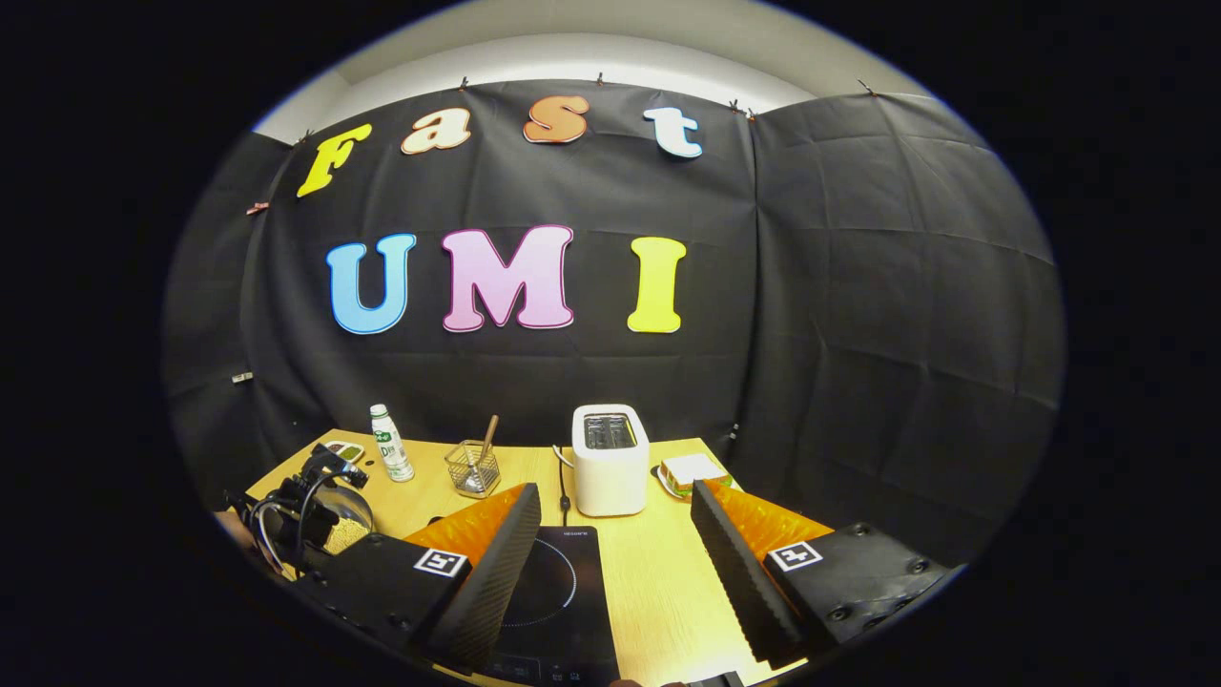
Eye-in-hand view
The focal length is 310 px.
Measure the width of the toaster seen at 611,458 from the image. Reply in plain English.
The estimated width of the toaster seen at 611,458 is 123 millimetres.
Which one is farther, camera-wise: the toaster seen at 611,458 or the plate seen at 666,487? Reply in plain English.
Of the toaster seen at 611,458 and the plate seen at 666,487, the one sitting further away is the plate.
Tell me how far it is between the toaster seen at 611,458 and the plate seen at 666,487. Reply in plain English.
distance from the toaster seen at 611,458 to the plate seen at 666,487 is roughly 200 millimetres
